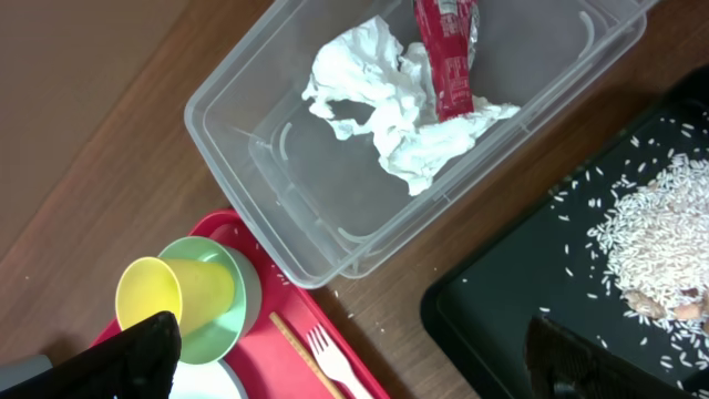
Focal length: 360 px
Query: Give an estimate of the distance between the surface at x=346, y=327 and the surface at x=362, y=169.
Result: 14.8 cm.
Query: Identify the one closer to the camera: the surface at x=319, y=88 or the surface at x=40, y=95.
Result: The surface at x=319, y=88.
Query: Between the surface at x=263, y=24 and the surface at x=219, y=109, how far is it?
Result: 7.7 cm.
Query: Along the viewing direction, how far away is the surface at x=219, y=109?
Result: 30.1 cm.
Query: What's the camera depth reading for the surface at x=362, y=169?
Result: 33.7 cm.
